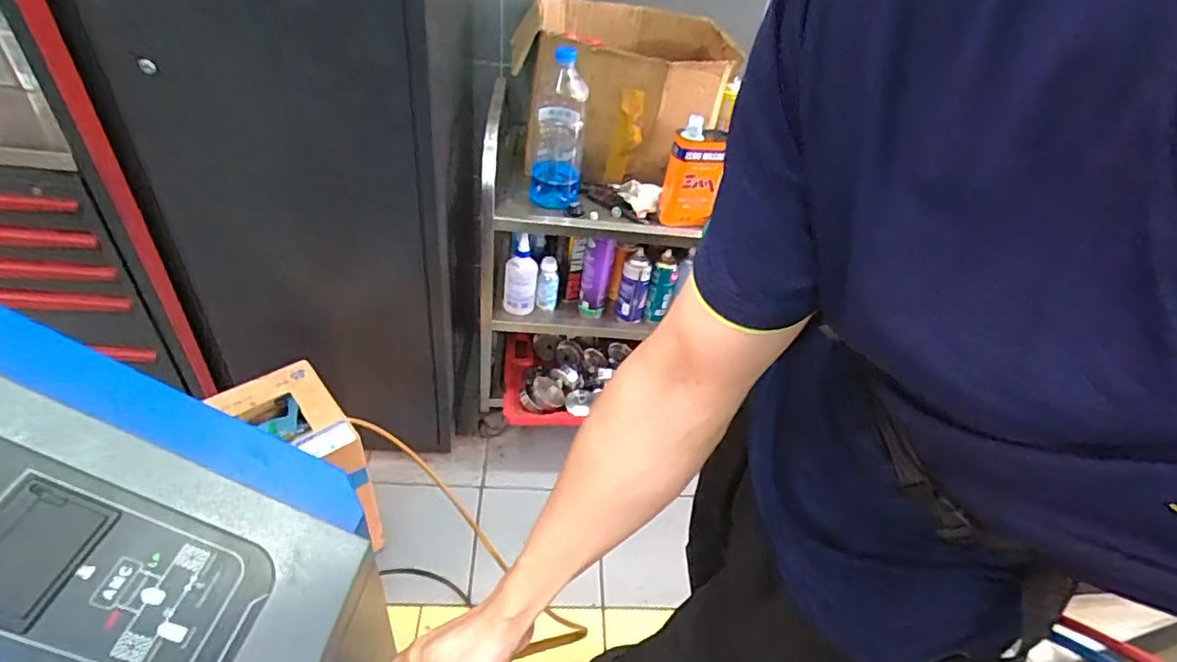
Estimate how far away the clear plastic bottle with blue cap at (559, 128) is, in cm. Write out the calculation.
Edges: (567, 44), (552, 210)
Real span ≈ 33.8 cm
Span in the image = √((567 - 552)² + (210 - 44)²) = 167 px
Focal length ≈ 590 px
Distance = focal length · real span / span in the image = 590 · 33.8 / 167 = 119.4 cm
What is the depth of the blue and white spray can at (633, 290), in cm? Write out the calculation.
Edges: (641, 248), (627, 322)
Real span ≈ 18.0 cm
Span in the image = √((641 - 627)² + (322 - 248)²) = 75 px
Distance = focal length · real span / span in the image = 590 · 18.0 / 75 = 141.6 cm
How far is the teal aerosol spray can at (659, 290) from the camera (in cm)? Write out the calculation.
Edges: (671, 249), (652, 322)
Real span ≈ 17.7 cm
Span in the image = √((671 - 652)² + (322 - 249)²) = 75 px
Distance = focal length · real span / span in the image = 590 · 17.7 / 75 = 139.2 cm
